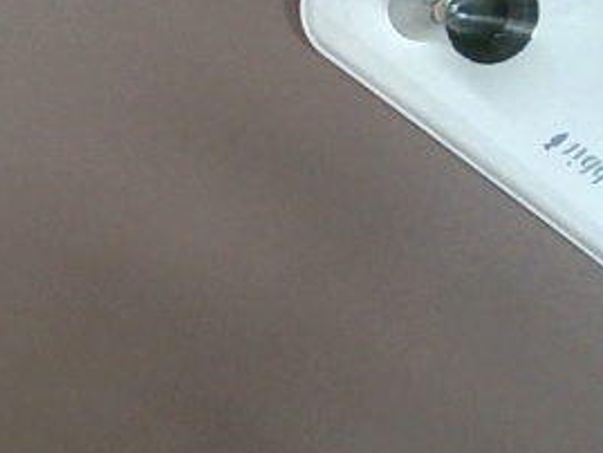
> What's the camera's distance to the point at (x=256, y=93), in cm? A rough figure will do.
54 centimetres, roughly.
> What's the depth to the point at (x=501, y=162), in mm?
Depth: 577 millimetres.
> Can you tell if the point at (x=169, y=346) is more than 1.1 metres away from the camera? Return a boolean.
False
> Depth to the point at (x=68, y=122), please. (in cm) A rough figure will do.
53 centimetres, roughly.
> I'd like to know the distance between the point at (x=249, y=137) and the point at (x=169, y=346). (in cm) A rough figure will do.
15 centimetres
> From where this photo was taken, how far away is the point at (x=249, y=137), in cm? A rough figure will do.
The camera is 55 centimetres from the point at (x=249, y=137).
